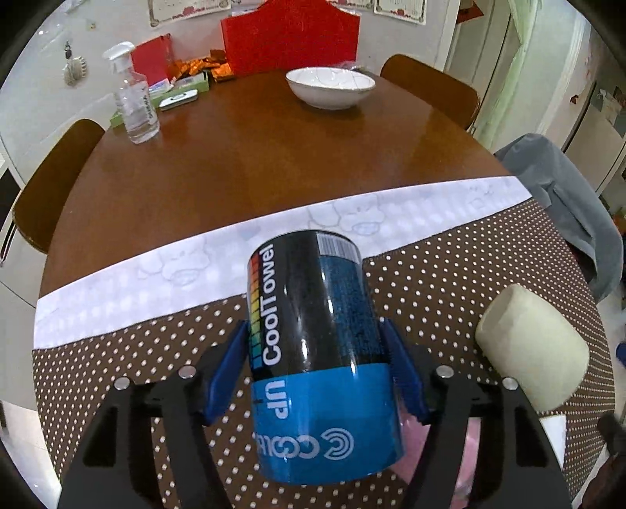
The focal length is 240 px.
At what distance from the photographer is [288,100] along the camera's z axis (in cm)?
39.4

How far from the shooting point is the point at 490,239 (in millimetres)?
235

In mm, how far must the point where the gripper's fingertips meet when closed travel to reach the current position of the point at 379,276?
93

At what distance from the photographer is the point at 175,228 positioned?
22.0 cm

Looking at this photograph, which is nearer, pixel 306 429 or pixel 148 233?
pixel 306 429

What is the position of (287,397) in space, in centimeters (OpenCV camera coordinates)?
(-1.0, 4.9, 7.7)

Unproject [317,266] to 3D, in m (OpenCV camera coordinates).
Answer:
(0.001, 0.002, 0.105)

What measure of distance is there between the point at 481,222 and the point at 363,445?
286 mm

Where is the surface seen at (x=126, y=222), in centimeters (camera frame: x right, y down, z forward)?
(-22.8, -4.8, 22.2)

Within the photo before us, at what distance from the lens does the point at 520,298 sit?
0.127 metres

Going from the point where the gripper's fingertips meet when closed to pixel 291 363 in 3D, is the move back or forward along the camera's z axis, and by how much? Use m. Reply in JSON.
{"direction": "back", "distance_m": 0.048}

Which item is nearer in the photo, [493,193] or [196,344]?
[196,344]

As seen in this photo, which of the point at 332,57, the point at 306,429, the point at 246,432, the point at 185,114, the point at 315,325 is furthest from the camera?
the point at 332,57

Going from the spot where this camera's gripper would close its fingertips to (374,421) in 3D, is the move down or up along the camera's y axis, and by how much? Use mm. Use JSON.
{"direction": "down", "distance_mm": 24}

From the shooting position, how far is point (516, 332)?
121 millimetres

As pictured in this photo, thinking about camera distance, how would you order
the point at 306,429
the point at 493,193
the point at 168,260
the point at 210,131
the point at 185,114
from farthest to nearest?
1. the point at 185,114
2. the point at 210,131
3. the point at 493,193
4. the point at 168,260
5. the point at 306,429

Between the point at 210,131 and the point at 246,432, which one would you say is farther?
the point at 210,131

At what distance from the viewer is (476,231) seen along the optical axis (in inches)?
9.40

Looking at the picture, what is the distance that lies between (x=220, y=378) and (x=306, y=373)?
3.1 cm

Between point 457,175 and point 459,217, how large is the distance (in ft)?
0.328

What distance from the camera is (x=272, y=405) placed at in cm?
7.8

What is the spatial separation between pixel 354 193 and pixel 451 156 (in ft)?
0.720

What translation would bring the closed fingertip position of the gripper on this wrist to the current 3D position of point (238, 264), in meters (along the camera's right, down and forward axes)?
(-0.065, -0.033, 0.070)

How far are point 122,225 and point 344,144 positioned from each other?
31.3cm

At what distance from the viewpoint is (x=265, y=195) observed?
24.6 centimetres

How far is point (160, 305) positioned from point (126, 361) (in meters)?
0.062

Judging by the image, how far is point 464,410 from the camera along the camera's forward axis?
0.171ft
